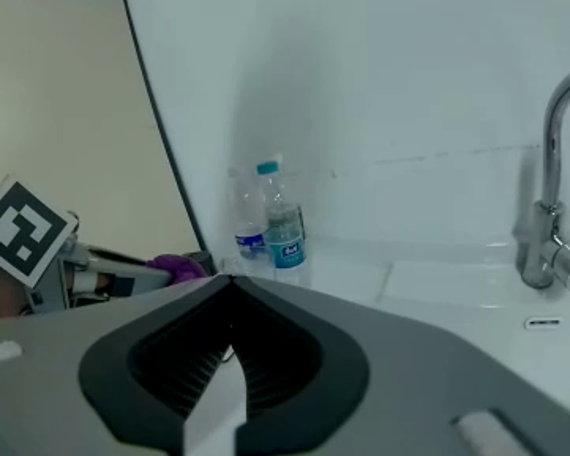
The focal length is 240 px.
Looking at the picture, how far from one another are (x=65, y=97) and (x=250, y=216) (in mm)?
689

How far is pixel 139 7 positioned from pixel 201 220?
2.713 ft

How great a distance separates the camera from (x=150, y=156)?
26.18 inches

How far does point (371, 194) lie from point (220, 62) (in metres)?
0.451

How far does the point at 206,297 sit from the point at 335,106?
15.54 inches

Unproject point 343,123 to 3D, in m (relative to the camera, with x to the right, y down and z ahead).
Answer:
(0.108, -0.177, 0.393)

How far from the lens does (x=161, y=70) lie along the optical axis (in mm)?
579

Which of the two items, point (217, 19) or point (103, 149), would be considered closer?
point (217, 19)

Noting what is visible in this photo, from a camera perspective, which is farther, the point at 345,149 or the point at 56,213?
the point at 345,149

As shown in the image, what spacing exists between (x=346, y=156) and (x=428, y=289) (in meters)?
0.252

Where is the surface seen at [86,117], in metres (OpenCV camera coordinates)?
(-0.595, -0.304, 0.508)

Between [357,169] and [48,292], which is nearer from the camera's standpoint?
[48,292]

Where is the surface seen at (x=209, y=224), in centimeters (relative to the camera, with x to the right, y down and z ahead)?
(-23.8, -0.4, 73.9)

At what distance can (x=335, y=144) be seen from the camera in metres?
0.418

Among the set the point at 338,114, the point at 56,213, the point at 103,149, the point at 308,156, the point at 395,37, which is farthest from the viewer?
the point at 103,149

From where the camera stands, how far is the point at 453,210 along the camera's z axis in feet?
1.177

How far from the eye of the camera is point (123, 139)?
0.599m

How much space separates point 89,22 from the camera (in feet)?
1.498

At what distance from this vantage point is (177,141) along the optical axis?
669 millimetres

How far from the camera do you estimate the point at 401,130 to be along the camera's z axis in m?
0.349

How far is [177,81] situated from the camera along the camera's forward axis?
0.561 metres

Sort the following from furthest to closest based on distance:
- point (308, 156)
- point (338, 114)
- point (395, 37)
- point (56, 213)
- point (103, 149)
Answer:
point (103, 149) → point (308, 156) → point (338, 114) → point (395, 37) → point (56, 213)

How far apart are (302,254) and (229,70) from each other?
1.424 feet
